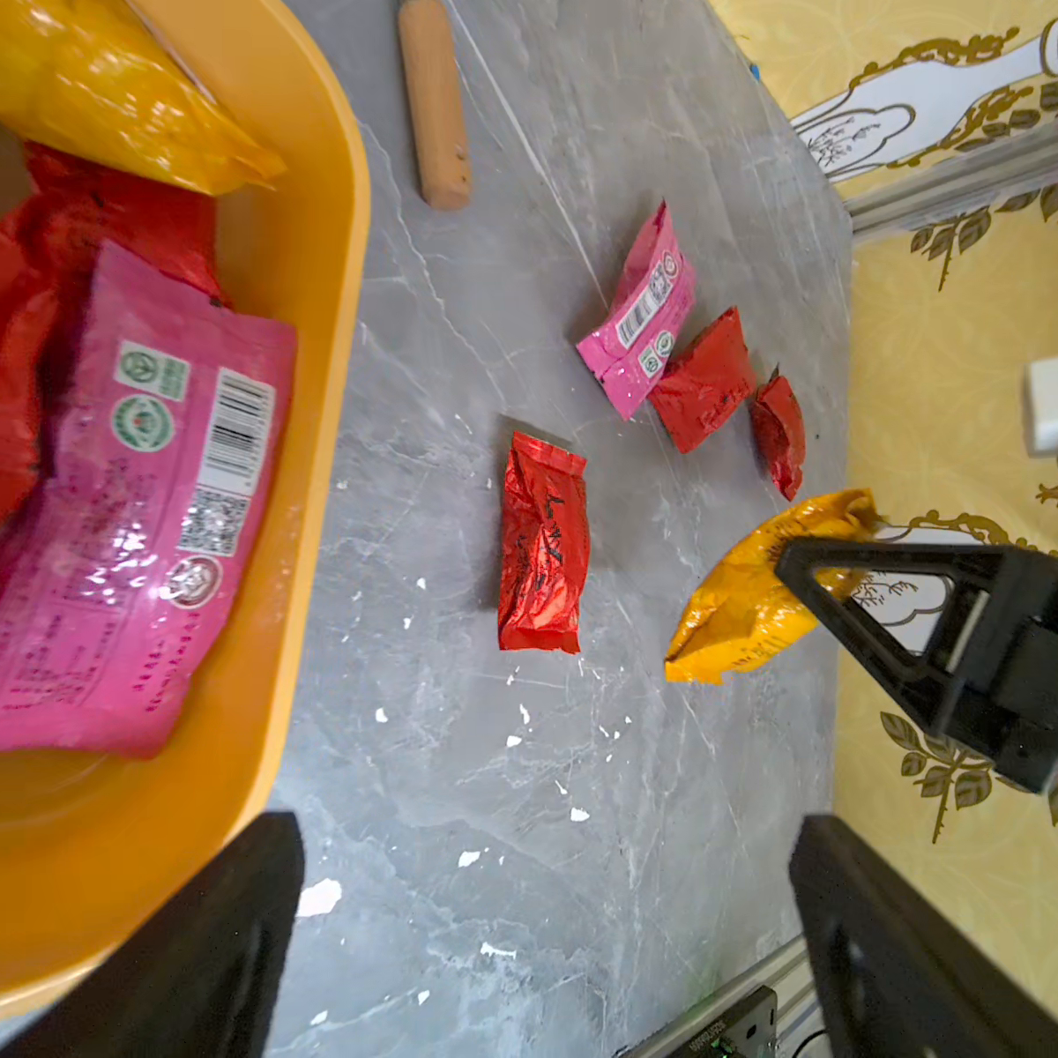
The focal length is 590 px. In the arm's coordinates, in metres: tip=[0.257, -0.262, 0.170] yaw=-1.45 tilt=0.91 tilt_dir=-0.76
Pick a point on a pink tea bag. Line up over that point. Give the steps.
Pink tea bag: at (127, 514)
Spot straight below the gripper: (292, 723)
Gap right in the image: about -0.037 m
Gap up in the image: about 0.054 m
Image right, in the arm's axes = (cos(yaw), sin(yaw)) = (cos(-1.45), sin(-1.45)) = (0.121, -0.993)
Image up, in the arm's axes = (-sin(yaw), cos(yaw)) = (0.993, 0.121)
Move = gap right * image right + gap up * image up = -0.037 * (0.121, -0.993) + 0.054 * (0.993, 0.121) = (0.049, 0.043) m
Goal = tip + move = (0.257, -0.262) + (0.049, 0.043) = (0.306, -0.219) m
Length of the move = sqrt(0.049^2 + 0.043^2) = 0.065 m
Lined up before the move (within 0.02 m)? 0.065 >= 0.02, so no
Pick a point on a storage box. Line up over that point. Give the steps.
Storage box: at (329, 275)
Spot straight below the gripper: (292, 723)
Gap right in the image: about 0.012 m
Gap up in the image: about 0.126 m
Image right, in the arm's axes = (cos(yaw), sin(yaw)) = (cos(-1.45), sin(-1.45)) = (0.121, -0.993)
Image up, in the arm's axes = (-sin(yaw), cos(yaw)) = (0.993, 0.121)
Move = gap right * image right + gap up * image up = 0.012 * (0.121, -0.993) + 0.126 * (0.993, 0.121) = (0.127, 0.003) m
Goal = tip + move = (0.257, -0.262) + (0.127, 0.003) = (0.384, -0.259) m
Length of the move = sqrt(0.127^2 + 0.003^2) = 0.127 m
Lined up before the move (within 0.02 m)? 0.127 >= 0.02, so no
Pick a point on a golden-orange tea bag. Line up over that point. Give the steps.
Golden-orange tea bag: at (71, 83)
Spot straight below the gripper: (292, 723)
Gap right in the image: about -0.053 m
Gap up in the image: about 0.149 m
Image right, in the arm's axes = (cos(yaw), sin(yaw)) = (cos(-1.45), sin(-1.45)) = (0.121, -0.993)
Image up, in the arm's axes = (-sin(yaw), cos(yaw)) = (0.993, 0.121)
Move = gap right * image right + gap up * image up = -0.053 * (0.121, -0.993) + 0.149 * (0.993, 0.121) = (0.142, 0.071) m
Goal = tip + move = (0.257, -0.262) + (0.142, 0.071) = (0.399, -0.191) m
Length of the move = sqrt(0.142^2 + 0.071^2) = 0.159 m
Lined up before the move (within 0.02 m)? 0.159 >= 0.02, so no
